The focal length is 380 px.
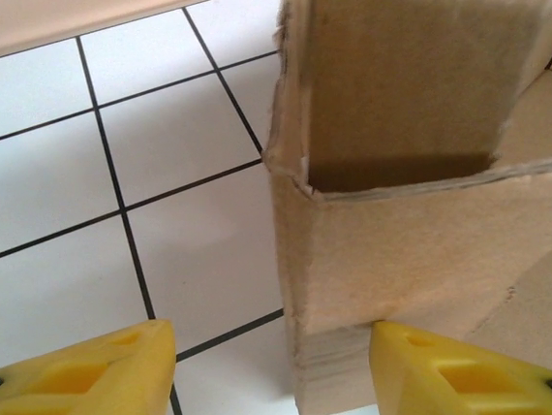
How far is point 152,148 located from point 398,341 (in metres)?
0.231

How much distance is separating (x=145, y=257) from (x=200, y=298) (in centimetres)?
4.3

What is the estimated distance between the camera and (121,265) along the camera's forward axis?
0.225 meters

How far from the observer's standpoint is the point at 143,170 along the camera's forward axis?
260 millimetres

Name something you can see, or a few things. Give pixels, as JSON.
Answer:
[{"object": "box", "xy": [414, 236]}]

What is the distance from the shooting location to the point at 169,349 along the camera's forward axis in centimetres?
9.1

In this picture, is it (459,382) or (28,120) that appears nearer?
(459,382)

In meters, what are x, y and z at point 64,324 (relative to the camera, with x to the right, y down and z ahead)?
(-0.116, 0.064, 0.208)

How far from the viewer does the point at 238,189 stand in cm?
25.1

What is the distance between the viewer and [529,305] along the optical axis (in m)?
0.212

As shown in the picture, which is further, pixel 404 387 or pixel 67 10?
pixel 67 10

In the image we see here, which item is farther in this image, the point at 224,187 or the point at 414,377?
the point at 224,187

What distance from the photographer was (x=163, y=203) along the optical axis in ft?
0.808

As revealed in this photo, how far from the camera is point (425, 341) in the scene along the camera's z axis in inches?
3.18

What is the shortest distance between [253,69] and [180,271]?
0.177 metres

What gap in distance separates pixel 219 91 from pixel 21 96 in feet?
0.523

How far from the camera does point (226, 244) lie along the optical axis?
231mm

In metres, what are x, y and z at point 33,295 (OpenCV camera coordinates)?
(-0.139, 0.050, 0.216)
